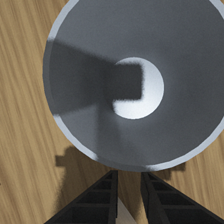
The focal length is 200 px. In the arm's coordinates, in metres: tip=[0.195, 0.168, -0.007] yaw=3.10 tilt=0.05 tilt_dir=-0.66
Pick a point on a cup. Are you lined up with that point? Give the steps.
Cup: pixel (142, 78)
Going straight down, the gripper lands at: (128, 165)
Error right in the picture ≈ 0.011 m
Error up in the picture ≈ 0.084 m
Picture right, in the arm's axes = (cos(yaw), sin(yaw)) = (cos(3.10), sin(3.10)) = (-0.999, 0.042)
Picture up, in the arm's axes = (-sin(yaw), cos(yaw)) = (-0.042, -0.999)
Move = error right * picture right + error up * picture up = 0.011 * (-0.999, 0.042) + 0.084 * (-0.042, -0.999) = (-0.015, -0.083) m
Goal = tip + move = (0.195, 0.168) + (-0.015, -0.083) = (0.180, 0.085) m
Length of the move = sqrt((-0.015)^2 + (-0.083)^2) = 0.084 m
Lined up (within 0.02 m)? 0.084 >= 0.02, so no
